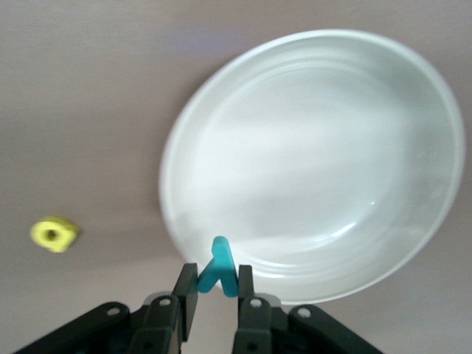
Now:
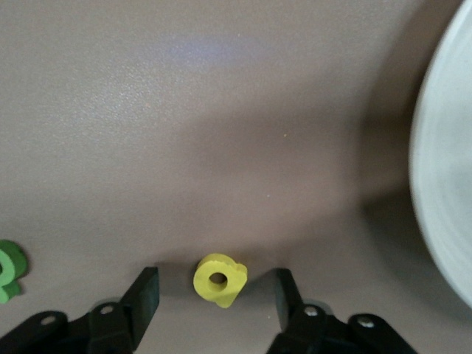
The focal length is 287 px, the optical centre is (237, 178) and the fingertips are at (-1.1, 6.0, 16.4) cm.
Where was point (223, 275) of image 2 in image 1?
[56, 231]
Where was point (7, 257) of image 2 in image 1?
out of view
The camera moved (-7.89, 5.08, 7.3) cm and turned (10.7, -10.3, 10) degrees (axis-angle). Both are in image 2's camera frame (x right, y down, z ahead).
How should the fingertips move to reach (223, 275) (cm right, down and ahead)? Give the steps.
In image 1: (56, 231)
Lens distortion: small
Corrected for the turn = (56, 231) rotated by (-10.7, 10.3, -10) degrees = (129, 308)
Disparity in x = 129 - 223 = -94 px
Pixels from centre = 129 - 237 = -108 px
Depth = (focal length * move right - pixels from centre * move ahead) / disparity = (287 * (-7.89) - (-108) * 7.3) / (-94) = (-2264.43 - (-788.4)) / (-94) = -1476.03 / (-94) = 15.7 cm
Right of the camera = (x - centre x) * depth / focal length = (223 - 237) * 15.7 / 287 = -0.8 cm
Down from the camera = (y - centre y) * depth / focal length = (275 - 178) * 15.7 / 287 = 5.3 cm
From the fingertips = (right, down, depth) - fingertips = (-0.8, 5.3, 15.7) - (-1.1, 6.0, 16.4) = (0.3, -0.7, -0.7) cm
Between the fingers? yes
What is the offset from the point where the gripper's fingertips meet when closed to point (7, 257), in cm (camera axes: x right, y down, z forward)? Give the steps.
In image 1: out of view, so can't triangulate
Estimated depth ~ 15.0 cm
Right of the camera ~ -12.2 cm
Down from the camera ~ 4.2 cm
From the fingertips = (right, down, depth) - fingertips = (-12.2, 4.2, 15.0) - (-1.1, 6.0, 16.4) = (-11.1, -1.8, -1.4) cm
Between the fingers? no
